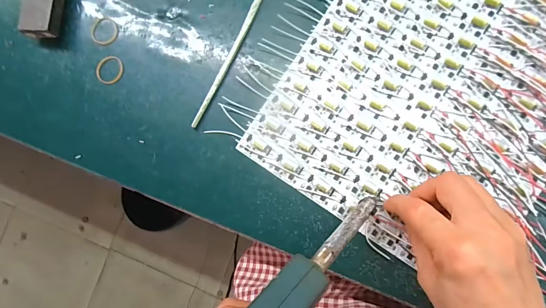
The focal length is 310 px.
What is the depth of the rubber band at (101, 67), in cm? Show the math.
Edges: (109, 55), (109, 84)
True size ~ 3.0 cm
Apparent size = 84 - 55 = 29 px
Depth = focal length * true size / apparent size = 310 * 3.0 / 29 = 32.1 cm
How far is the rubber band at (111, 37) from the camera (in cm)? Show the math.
Edges: (90, 31), (119, 31)
True size ~ 3.0 cm
Apparent size = 119 - 90 = 29 px
Depth = focal length * true size / apparent size = 310 * 3.0 / 29 = 32.1 cm
